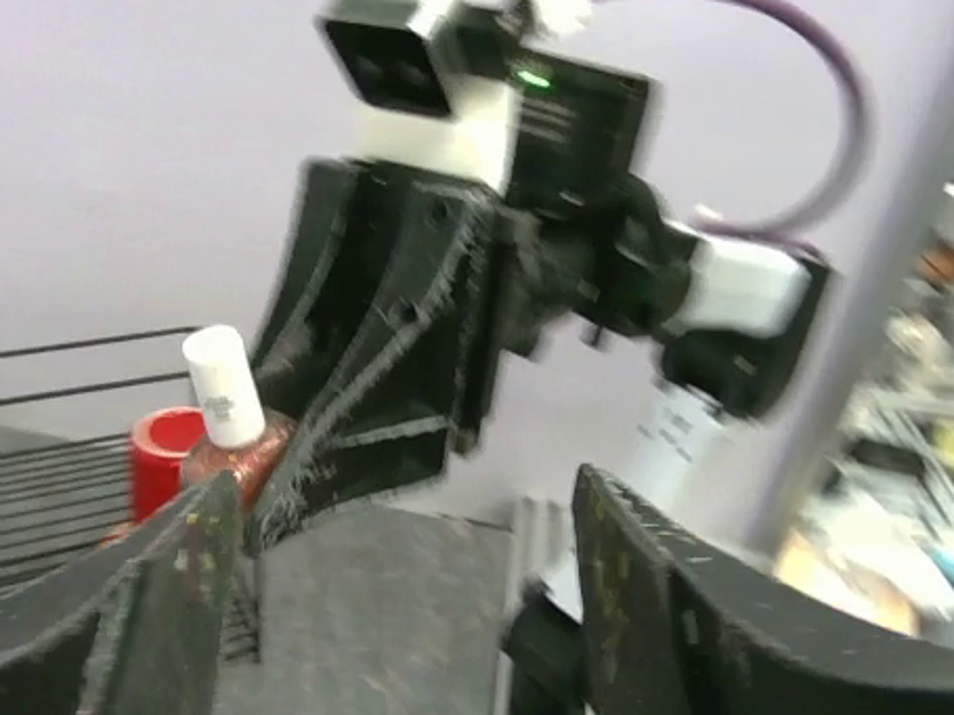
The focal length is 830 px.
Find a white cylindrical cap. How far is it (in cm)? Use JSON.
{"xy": [217, 351], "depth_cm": 21.0}
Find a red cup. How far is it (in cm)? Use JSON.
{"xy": [164, 435], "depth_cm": 64.7}
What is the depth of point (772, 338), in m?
0.565
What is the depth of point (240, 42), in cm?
77.4
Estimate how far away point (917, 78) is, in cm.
69.1
